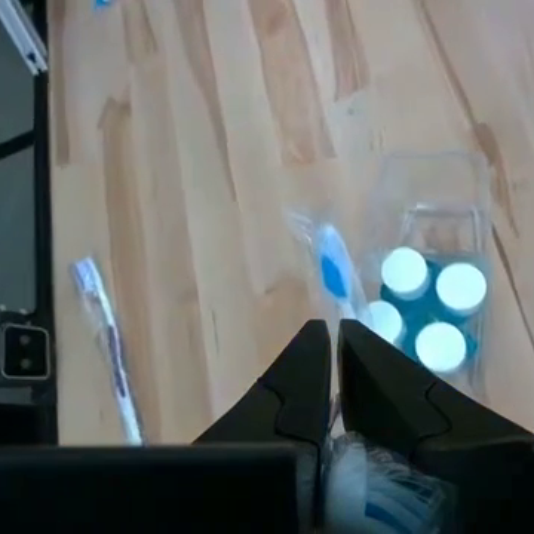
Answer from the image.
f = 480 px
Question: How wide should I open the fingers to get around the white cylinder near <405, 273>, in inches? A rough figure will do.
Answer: 1 inch

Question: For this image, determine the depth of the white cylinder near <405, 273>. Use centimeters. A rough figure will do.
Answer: 24 centimeters

